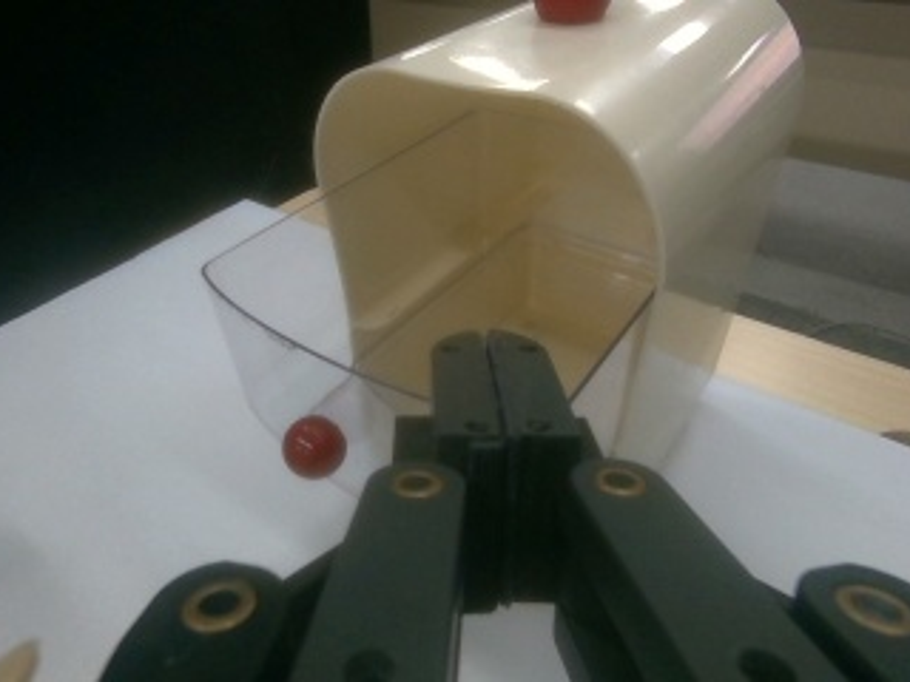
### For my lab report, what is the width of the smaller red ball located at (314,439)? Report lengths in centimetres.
1.6 centimetres.

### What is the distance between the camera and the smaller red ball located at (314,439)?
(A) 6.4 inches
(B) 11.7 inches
A

